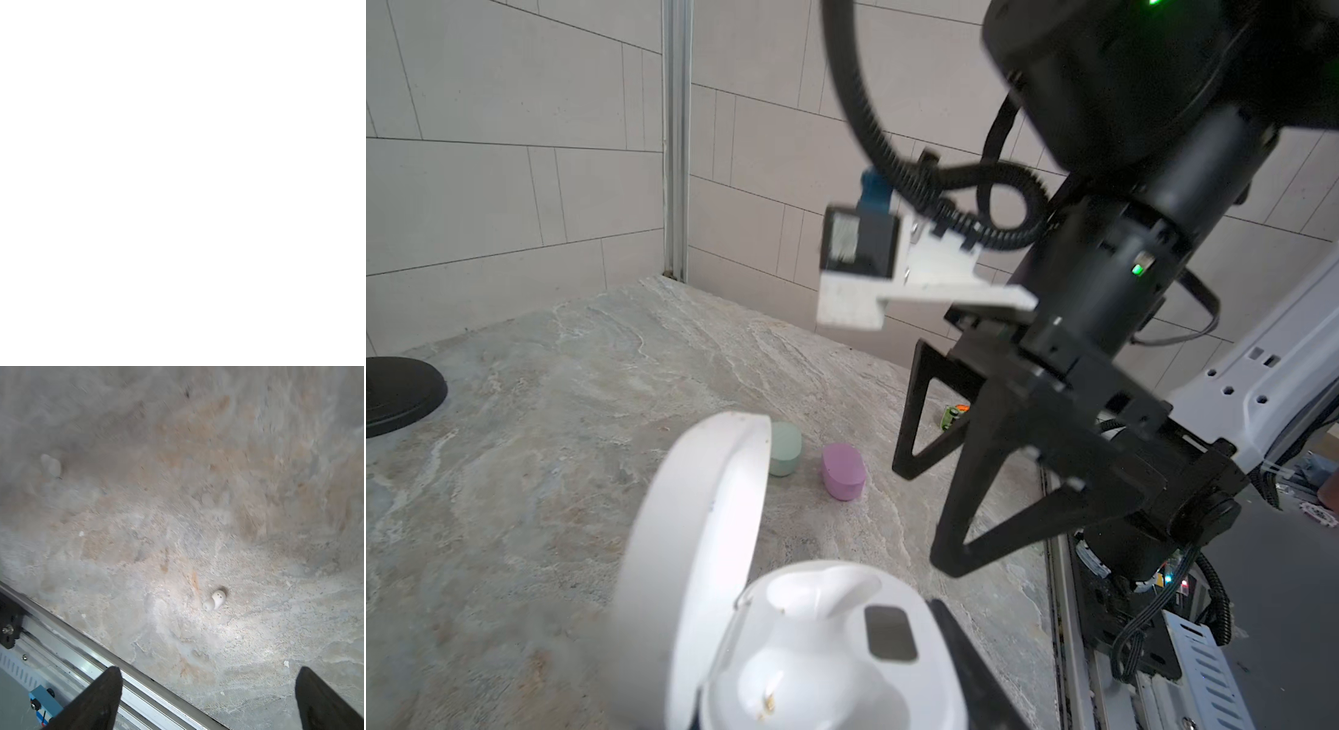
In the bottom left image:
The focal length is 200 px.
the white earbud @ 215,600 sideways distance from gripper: right by 15 millimetres
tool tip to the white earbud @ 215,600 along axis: 122 millimetres
